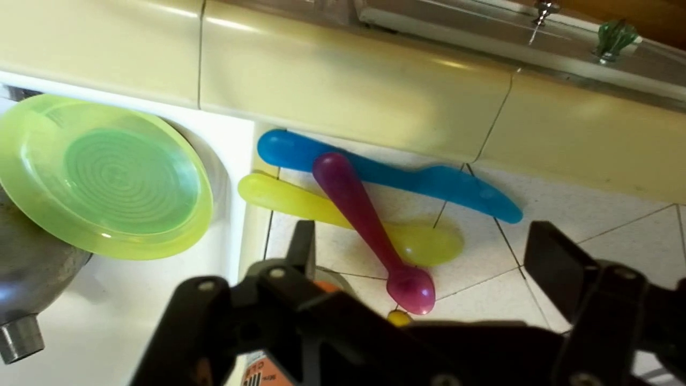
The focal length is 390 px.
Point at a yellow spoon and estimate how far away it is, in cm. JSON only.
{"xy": [294, 200], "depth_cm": 24.5}
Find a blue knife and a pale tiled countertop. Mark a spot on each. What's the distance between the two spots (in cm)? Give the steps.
Blue knife: at (396, 180), depth ~ 23.9 cm
Pale tiled countertop: at (568, 204), depth ~ 26.0 cm
Offset in the image plane ~ 11.7 cm
Depth offset = 26.0 - 23.9 = 2.1 cm
Distance = sqrt(offset in the image plane**2 + depth offset**2) = sqrt(11.7**2 + 2.1**2) = 11.9 cm
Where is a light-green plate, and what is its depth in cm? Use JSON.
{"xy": [131, 176], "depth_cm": 37.5}
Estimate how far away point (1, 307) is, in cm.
38.9
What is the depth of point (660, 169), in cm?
23.9
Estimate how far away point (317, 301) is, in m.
0.096
